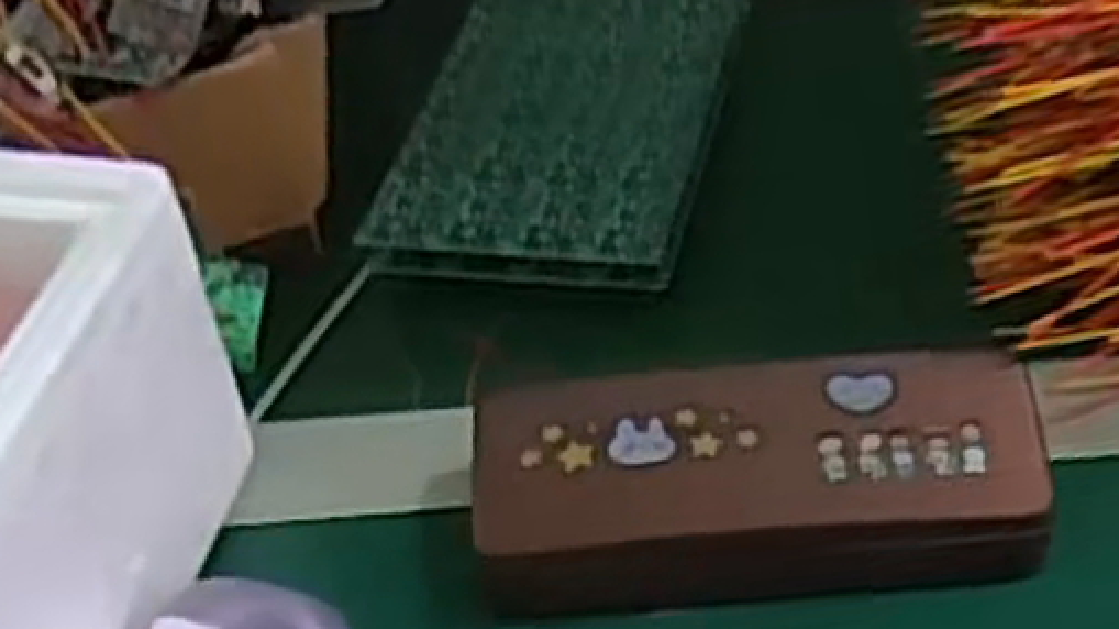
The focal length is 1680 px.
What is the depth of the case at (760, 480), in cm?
45.1
